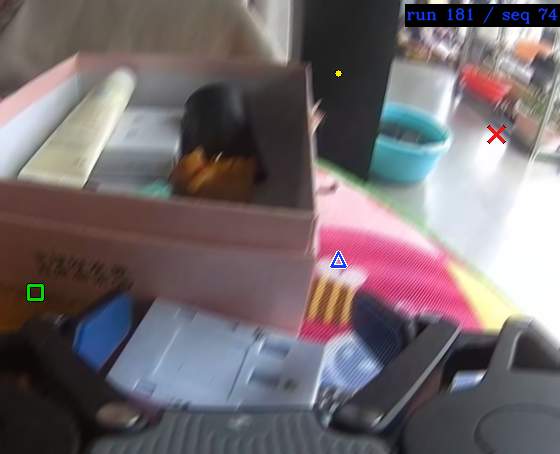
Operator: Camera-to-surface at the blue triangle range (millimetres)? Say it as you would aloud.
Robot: two hundred thirty-two millimetres
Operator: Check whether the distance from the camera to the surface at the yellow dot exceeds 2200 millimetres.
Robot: no
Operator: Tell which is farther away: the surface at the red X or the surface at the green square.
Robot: the surface at the red X
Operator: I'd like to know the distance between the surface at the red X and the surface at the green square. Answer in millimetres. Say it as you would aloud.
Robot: two thousand one hundred ninety-seven millimetres
